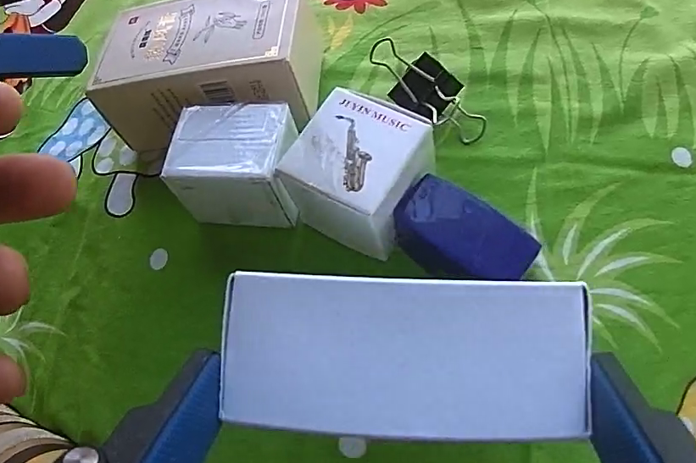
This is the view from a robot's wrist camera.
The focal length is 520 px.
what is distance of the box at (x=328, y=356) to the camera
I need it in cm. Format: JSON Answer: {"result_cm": 10.9}
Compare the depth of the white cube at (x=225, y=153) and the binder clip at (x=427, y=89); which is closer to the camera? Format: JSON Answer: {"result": "white cube"}
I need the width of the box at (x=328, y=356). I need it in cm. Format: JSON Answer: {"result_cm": 3.5}
